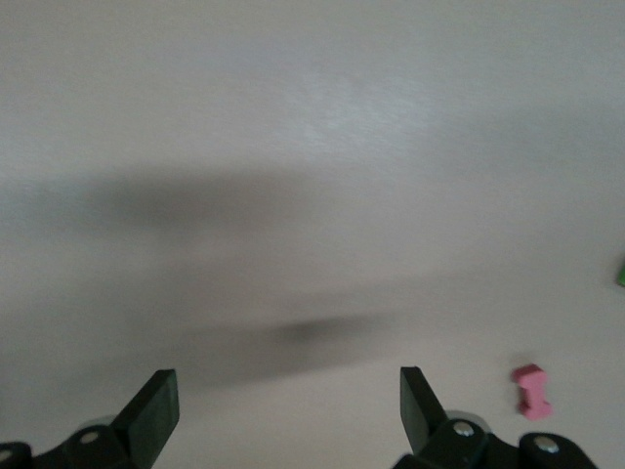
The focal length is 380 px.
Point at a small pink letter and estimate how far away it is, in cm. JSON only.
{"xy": [531, 390], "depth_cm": 22.7}
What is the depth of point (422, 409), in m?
0.117
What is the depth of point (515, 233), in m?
0.212
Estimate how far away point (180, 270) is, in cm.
19.7
